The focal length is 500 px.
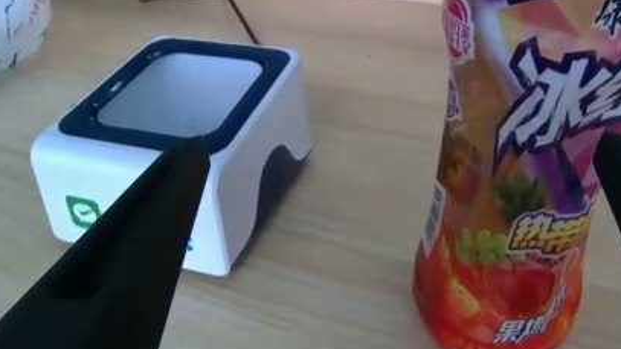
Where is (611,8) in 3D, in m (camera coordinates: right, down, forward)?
(0.061, -0.034, 0.095)

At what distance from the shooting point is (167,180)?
0.340 feet

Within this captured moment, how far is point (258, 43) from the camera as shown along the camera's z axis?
18.44 inches

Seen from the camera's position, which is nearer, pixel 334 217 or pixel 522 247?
pixel 522 247

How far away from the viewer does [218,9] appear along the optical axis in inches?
21.53

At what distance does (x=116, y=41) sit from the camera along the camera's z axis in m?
0.49

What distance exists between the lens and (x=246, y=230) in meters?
0.23

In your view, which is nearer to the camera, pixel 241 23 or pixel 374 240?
pixel 374 240

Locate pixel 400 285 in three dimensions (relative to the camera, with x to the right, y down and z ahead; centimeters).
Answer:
(4.1, 5.1, 22.6)

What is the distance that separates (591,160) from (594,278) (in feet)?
0.41

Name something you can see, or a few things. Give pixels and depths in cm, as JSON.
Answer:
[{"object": "white barcode scanner", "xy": [115, 171], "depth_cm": 22.0}, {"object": "purple-capped tea bottle", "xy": [550, 125], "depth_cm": 11.5}]

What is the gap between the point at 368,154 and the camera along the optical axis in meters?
0.31

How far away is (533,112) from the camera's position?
11.4cm

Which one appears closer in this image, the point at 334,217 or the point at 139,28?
the point at 334,217

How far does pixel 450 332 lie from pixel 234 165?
11.0 cm

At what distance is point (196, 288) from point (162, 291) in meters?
0.15

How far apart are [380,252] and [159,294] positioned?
163mm

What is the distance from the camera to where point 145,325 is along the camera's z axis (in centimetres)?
8.8
